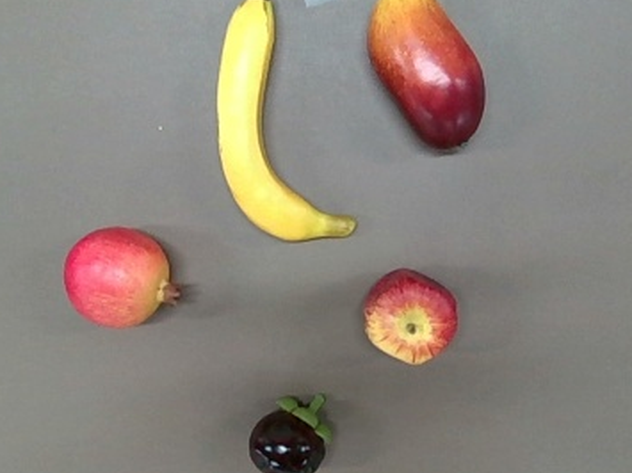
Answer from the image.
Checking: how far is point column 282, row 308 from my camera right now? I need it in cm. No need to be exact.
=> roughly 57 cm
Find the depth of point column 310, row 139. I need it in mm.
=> roughly 547 mm
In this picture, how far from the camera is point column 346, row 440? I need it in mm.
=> roughly 587 mm
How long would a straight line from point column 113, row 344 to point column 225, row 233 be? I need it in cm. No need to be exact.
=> roughly 14 cm
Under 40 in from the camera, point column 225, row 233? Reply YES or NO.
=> YES
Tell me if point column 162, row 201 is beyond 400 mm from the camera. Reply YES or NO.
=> YES
